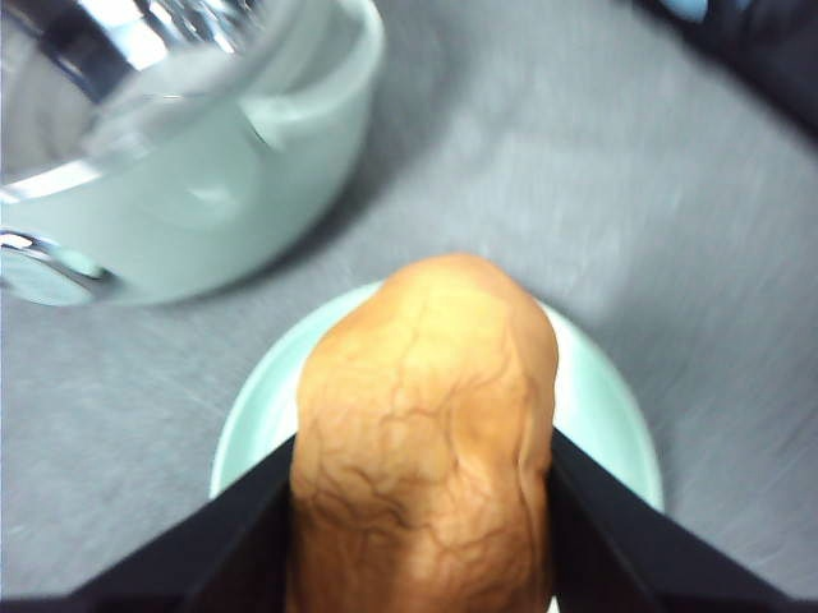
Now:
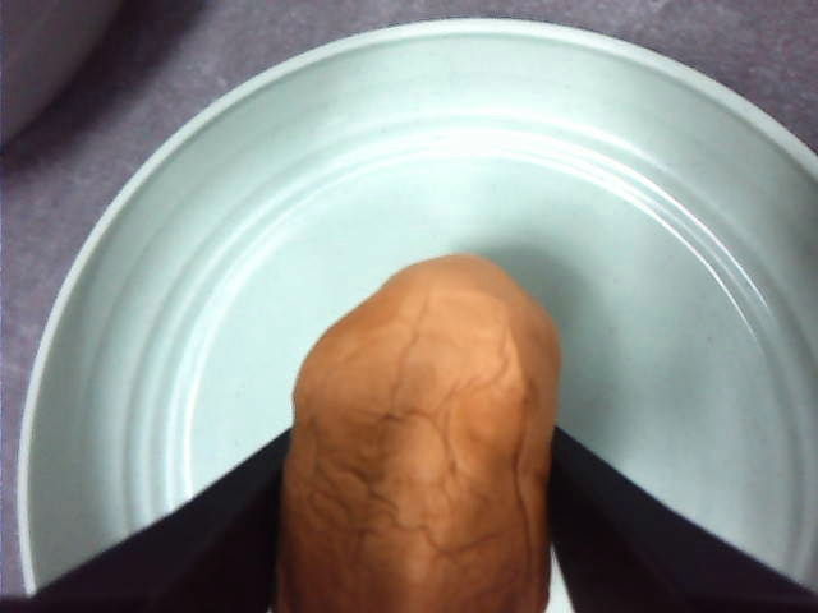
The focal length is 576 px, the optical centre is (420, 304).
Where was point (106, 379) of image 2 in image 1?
[266, 414]
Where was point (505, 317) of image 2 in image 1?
moved
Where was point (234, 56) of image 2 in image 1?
[358, 260]
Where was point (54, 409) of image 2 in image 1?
[242, 424]
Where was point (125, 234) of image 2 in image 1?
[297, 344]
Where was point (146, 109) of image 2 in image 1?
[305, 275]
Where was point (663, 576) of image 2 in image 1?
on the gripper
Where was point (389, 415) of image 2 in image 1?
moved
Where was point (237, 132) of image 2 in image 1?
hidden
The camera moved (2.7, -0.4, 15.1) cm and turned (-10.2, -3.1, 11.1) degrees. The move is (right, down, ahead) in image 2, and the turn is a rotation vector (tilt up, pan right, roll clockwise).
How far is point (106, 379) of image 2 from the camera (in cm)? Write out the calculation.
Match in image 1: (266, 414)
Lens distortion: small
Corrected for the turn = (266, 414) rotated by (10.2, 3.1, -11.1) degrees = (315, 334)
Parallax in x = 315 − 106 = 209 px
Pixels from centre = 315 − 420 = -105 px
Depth = (focal length × move right − pixels from centre × move ahead) ÷ parallax = (576 × 2.7 − (-105) × 15.1) ÷ 209 = (1555.2 − (-1585.5)) ÷ 209 = 3140.7 ÷ 209 = 15.0 cm
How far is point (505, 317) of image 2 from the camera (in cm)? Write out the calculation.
Match in image 1: it moved, so can't triangulate
Depth by eye ≈ 9.7 cm
